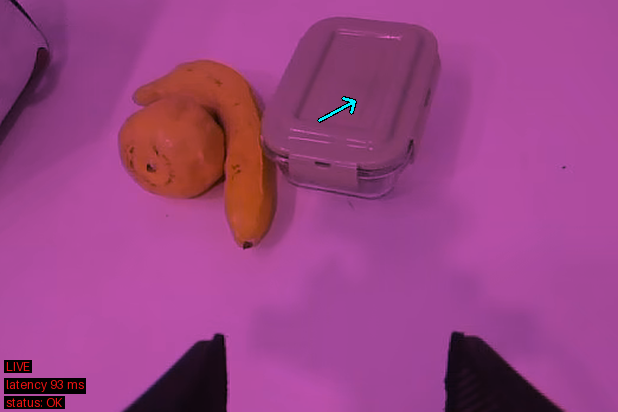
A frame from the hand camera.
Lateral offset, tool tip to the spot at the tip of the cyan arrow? Right by 2.0 cm.
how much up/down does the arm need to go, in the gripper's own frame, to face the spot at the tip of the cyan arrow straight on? Up by 0.6 cm.
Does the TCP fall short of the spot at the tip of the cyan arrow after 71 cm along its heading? Nope.
